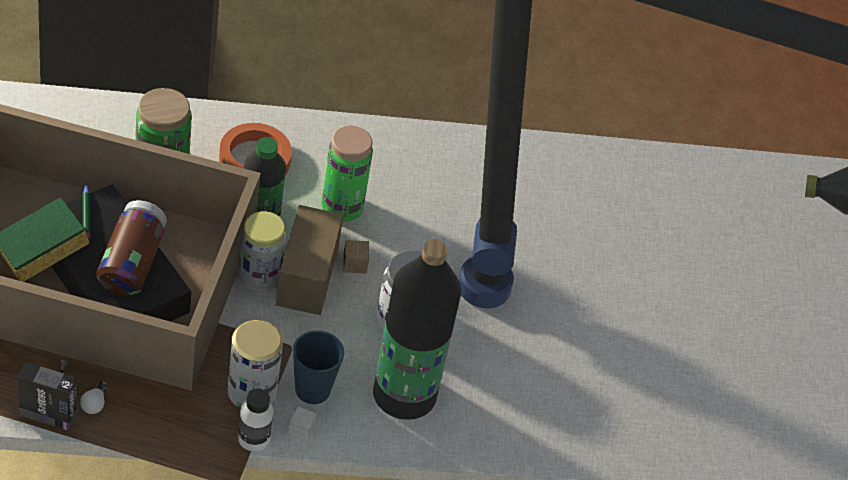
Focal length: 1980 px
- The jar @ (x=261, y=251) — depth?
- 2.70 m
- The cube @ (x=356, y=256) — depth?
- 2.79 m
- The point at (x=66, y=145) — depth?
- 2.79 m
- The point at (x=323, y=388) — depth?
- 2.63 m
